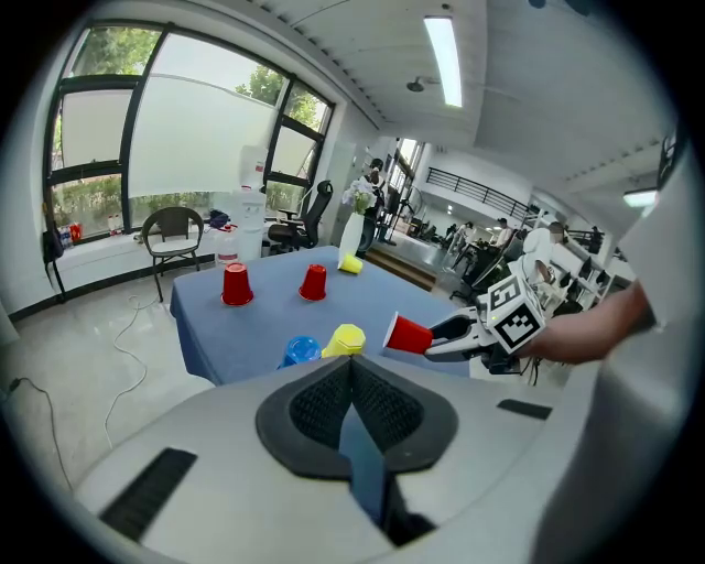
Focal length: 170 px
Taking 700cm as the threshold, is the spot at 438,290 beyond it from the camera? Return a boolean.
false
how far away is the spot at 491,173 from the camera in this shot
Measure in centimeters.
approximately 452.2cm
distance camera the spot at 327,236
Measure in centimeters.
approximately 278.5cm
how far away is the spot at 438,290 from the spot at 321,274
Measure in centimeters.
approximately 306.3cm
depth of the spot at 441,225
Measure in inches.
approximately 227.6in
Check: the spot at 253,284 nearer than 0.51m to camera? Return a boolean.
true
